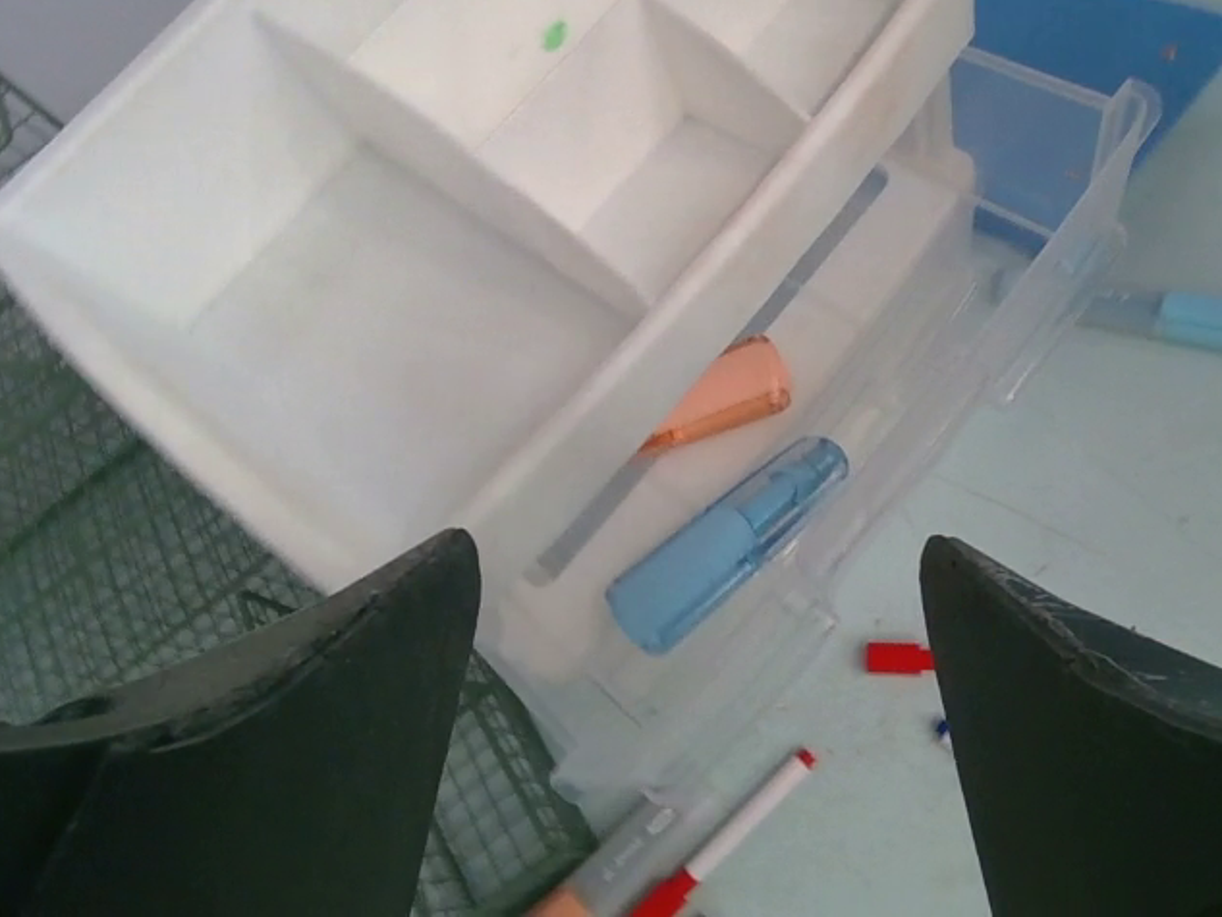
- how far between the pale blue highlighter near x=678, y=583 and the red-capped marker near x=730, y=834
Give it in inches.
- around 6.7 inches
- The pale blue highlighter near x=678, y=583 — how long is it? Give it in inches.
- around 3.3 inches
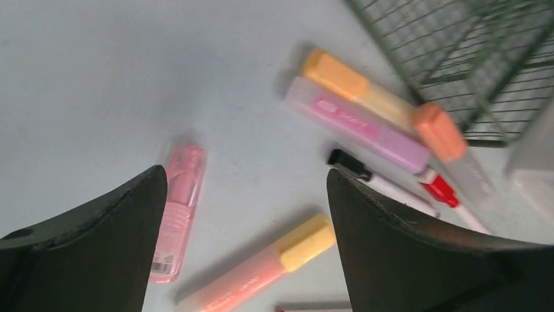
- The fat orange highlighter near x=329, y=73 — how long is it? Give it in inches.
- around 3.5 inches
